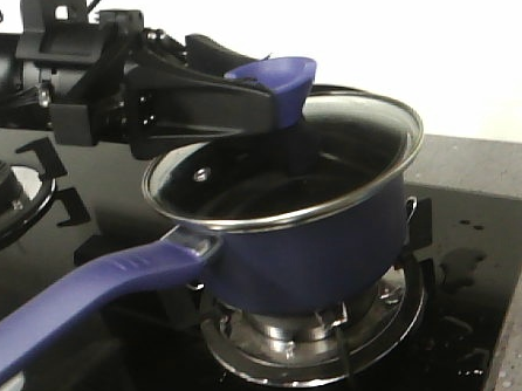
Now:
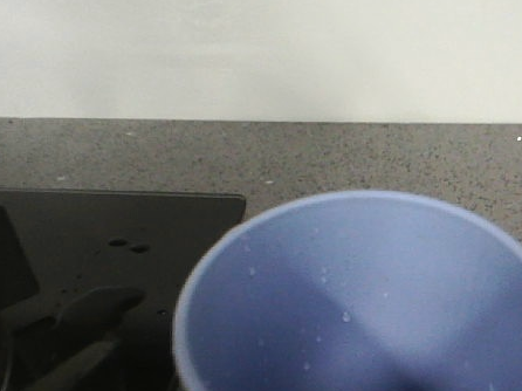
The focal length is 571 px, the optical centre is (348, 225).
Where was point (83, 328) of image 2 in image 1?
[455, 268]
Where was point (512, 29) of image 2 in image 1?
out of view
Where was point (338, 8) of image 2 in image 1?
out of view
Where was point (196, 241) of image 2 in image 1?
[511, 227]
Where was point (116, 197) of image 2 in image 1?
[456, 192]
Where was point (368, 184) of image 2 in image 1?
out of view
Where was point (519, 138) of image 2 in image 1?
out of view
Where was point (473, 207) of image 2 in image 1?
out of view
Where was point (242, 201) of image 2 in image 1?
out of view
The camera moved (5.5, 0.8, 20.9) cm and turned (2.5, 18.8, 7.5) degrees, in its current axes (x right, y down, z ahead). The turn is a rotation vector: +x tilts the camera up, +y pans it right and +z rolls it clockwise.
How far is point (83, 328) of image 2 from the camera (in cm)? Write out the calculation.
Match in image 1: (455, 268)
Lens distortion: small
Corrected for the turn = (455, 268) rotated by (-2.5, -18.8, -7.5) degrees = (273, 291)
Parallax in x = 273 - 83 = 190 px
Pixels from centre = 273 - 348 = -75 px
Depth = (focal length * move right - pixels from centre * move ahead) / parallax = (571 * 5.5 - (-75) * 20.9) / 190 = (3140.5 - (-1567.5)) / 190 = 4708 / 190 = 24.8 cm
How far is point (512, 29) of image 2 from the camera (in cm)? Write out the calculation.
Match in image 1: out of view, so can't triangulate
Depth by eye ~ 36.6 cm
